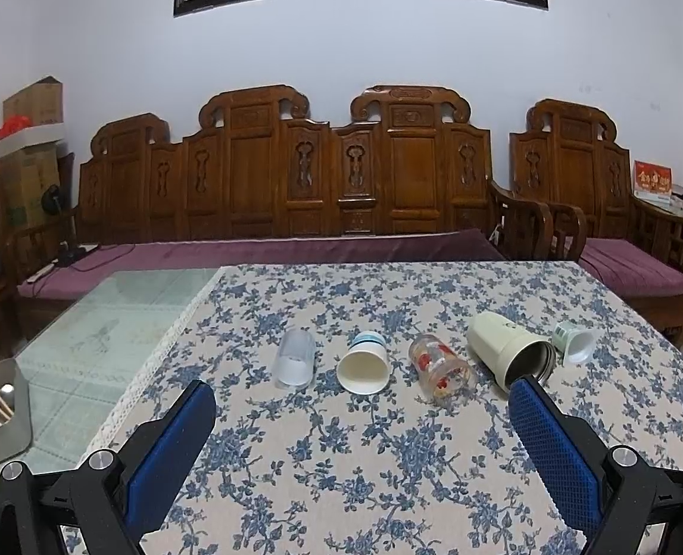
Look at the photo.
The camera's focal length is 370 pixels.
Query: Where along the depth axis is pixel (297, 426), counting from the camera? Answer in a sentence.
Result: The depth of pixel (297, 426) is 43.7 cm.
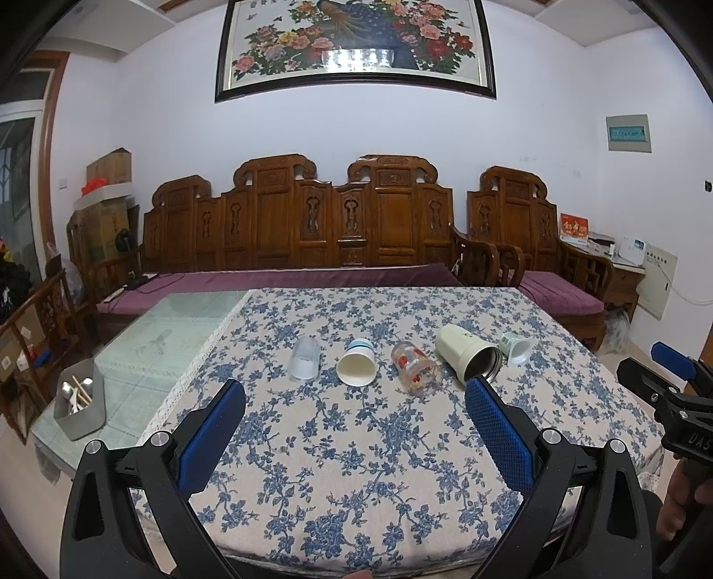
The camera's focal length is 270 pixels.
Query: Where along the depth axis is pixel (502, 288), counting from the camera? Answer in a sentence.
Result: The depth of pixel (502, 288) is 92.0 cm.
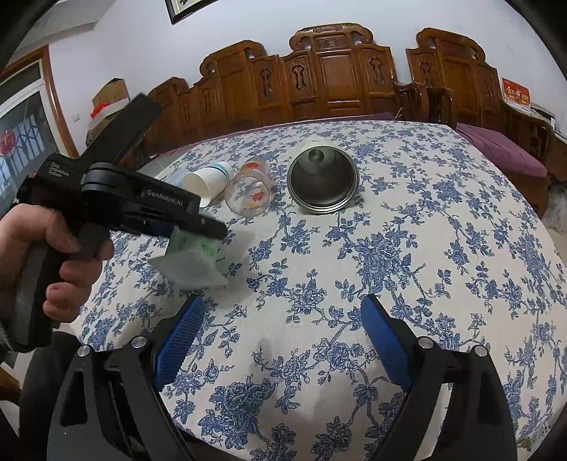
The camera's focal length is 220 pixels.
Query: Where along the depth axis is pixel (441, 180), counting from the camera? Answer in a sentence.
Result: The depth of pixel (441, 180) is 28.6 cm.
